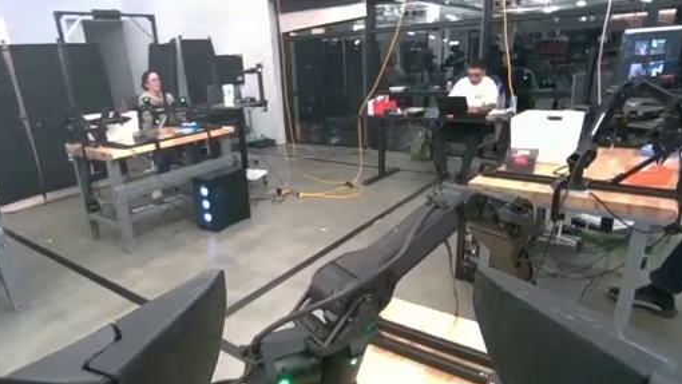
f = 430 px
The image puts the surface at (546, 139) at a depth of two hundred sixty-four centimetres.
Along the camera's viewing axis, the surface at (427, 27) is four hundred eighty-nine centimetres out.
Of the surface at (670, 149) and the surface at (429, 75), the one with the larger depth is the surface at (429, 75).
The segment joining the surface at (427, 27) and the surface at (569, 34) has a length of one hundred thirty-nine centimetres.
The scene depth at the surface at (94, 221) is three hundred eighty-two centimetres.
